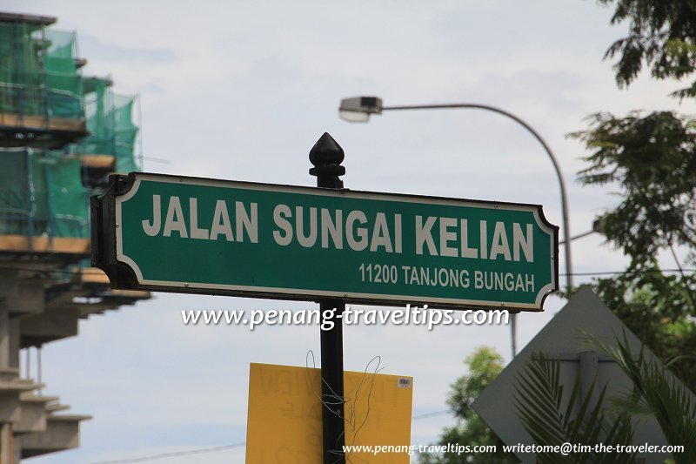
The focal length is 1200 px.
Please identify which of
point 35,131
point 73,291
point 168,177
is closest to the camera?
point 168,177

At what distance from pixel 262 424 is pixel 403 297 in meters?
0.77

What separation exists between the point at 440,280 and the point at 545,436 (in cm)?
94

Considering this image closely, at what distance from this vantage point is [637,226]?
18078 millimetres

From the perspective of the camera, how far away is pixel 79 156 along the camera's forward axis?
4803cm

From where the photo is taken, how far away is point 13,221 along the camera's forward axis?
4384cm

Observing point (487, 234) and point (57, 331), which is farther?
point (57, 331)

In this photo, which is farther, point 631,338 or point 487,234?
point 631,338

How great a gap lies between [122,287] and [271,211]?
678 millimetres

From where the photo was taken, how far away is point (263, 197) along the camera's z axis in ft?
15.6

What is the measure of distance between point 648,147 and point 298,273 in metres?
13.8

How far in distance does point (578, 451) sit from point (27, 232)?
133 feet

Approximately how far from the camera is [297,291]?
4707mm

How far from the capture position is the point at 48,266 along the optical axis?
46.8 m

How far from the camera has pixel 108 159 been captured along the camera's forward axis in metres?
49.5

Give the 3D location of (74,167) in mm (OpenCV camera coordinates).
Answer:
(-10737, -2526, 47062)

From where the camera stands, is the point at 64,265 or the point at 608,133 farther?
the point at 64,265

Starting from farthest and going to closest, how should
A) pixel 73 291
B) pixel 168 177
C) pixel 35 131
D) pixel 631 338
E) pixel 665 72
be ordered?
pixel 73 291 → pixel 35 131 → pixel 665 72 → pixel 631 338 → pixel 168 177

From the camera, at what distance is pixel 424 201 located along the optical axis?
16.4 feet

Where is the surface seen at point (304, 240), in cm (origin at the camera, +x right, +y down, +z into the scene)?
(-17, 3, 476)

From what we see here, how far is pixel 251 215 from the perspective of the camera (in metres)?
4.71

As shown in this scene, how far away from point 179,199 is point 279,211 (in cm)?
41

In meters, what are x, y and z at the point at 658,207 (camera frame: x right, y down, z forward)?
(4.62, -0.36, 17.88)
